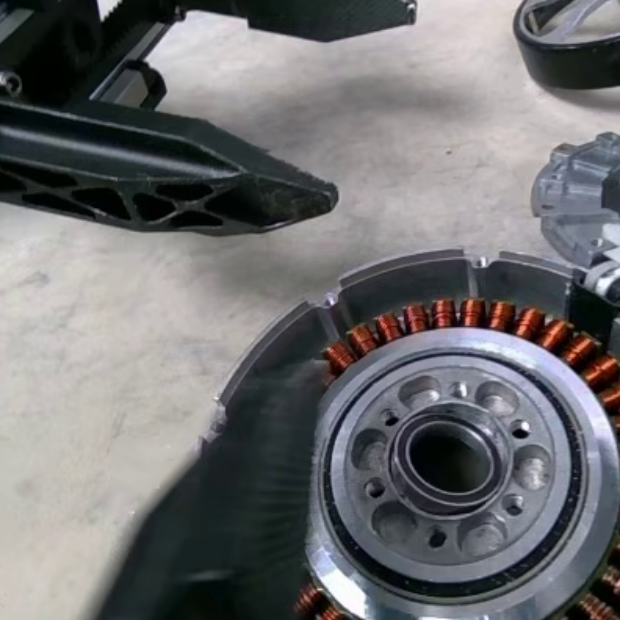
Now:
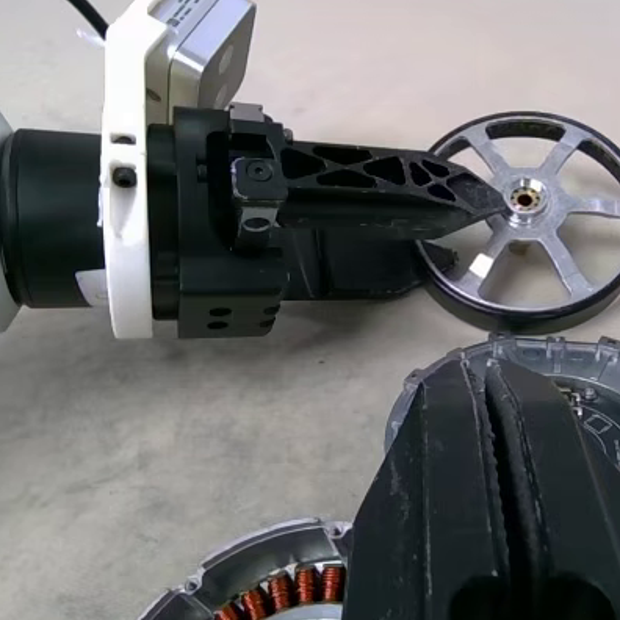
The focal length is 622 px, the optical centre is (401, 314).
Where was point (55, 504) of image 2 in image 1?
[183, 263]
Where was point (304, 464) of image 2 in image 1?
[430, 240]
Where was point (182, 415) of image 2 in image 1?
hidden
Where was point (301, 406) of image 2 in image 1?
[427, 189]
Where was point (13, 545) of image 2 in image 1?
[144, 294]
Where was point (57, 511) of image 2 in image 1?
[184, 269]
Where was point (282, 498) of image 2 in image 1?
hidden
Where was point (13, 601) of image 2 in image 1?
[146, 339]
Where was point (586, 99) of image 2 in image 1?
out of view
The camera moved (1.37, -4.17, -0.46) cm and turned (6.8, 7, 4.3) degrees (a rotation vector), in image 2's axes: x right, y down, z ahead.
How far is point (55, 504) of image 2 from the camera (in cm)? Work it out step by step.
Same point in image 1: (183, 263)
Lens distortion: small
Corrected for the turn = (183, 263) rotated by (-6.8, -7, -4.3) degrees = (93, 357)
Shift in y = 357 − 504 = -147 px
Pixels from centre = 357 − 314 = 43 px
Depth = (focal length × move down − pixels from centre × move ahead) / shift = (622 × (-4.17) − 43 × (-0.46)) / (-147) = (-2593.74 − (-19.78)) / (-147) = -2573.96 / (-147) = 17.5 cm
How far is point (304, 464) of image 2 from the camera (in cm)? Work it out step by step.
Same point in image 1: (430, 240)
Lens distortion: small
Corrected for the turn = (430, 240) rotated by (-6.8, -7, -4.3) degrees = (351, 315)
Shift in y = 315 − 464 = -149 px
Pixels from centre = 315 − 314 = 1 px
Depth = (focal length × move down − pixels from centre × move ahead) / shift = (622 × (-4.17) − 1 × (-0.46)) / (-149) = (-2593.74 − (-0.46)) / (-149) = -2593.28 / (-149) = 17.4 cm
